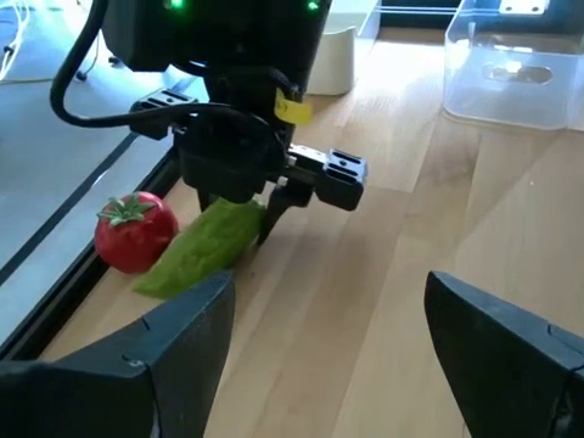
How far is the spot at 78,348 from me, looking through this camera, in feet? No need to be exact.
1 foot
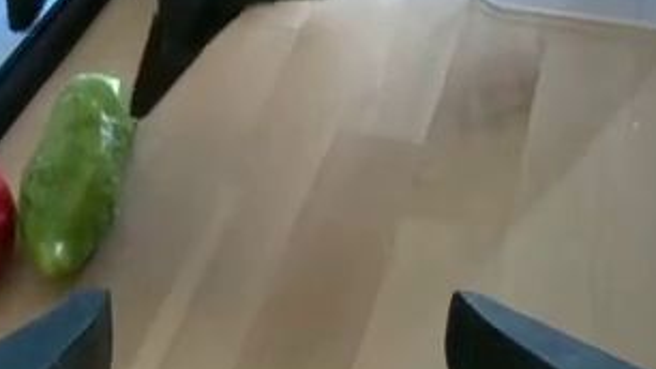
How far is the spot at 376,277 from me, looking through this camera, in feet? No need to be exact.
1 foot
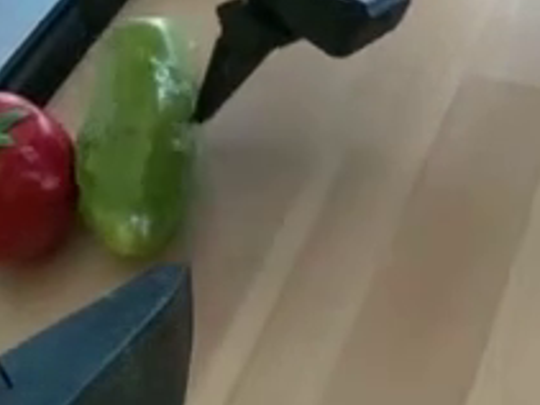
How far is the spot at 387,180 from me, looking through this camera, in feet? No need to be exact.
1 foot
